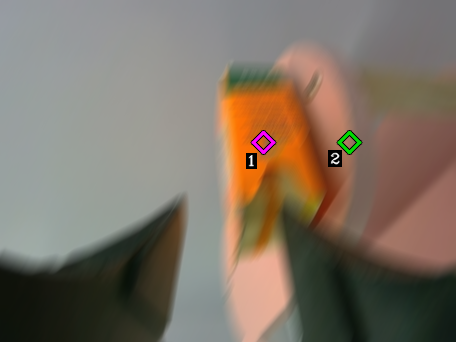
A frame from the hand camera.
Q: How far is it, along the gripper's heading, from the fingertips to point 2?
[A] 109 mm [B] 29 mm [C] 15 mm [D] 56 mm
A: B
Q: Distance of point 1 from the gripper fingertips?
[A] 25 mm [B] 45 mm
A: B
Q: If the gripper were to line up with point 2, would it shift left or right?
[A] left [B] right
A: B
